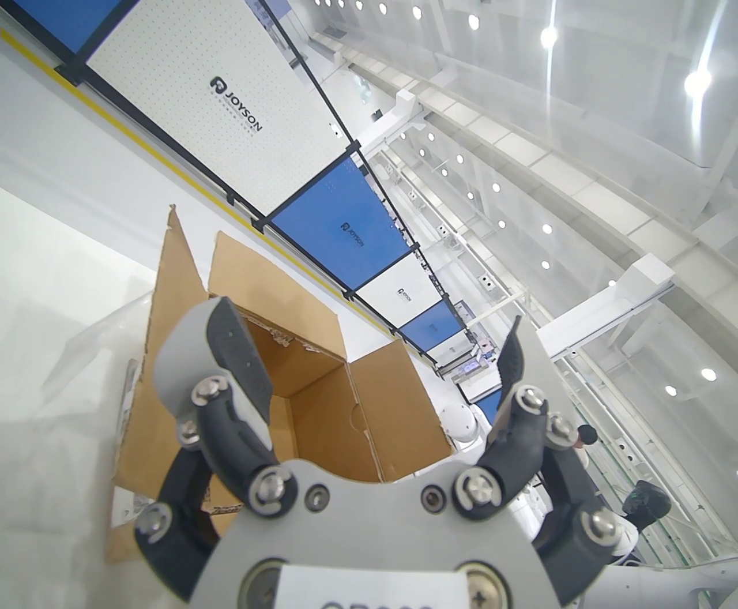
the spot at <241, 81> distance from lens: 68.4 inches.
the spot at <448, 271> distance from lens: 358.7 inches.
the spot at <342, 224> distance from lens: 111.9 inches.
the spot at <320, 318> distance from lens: 21.5 inches.
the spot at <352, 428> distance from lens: 19.3 inches.
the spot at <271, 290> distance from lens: 17.4 inches.
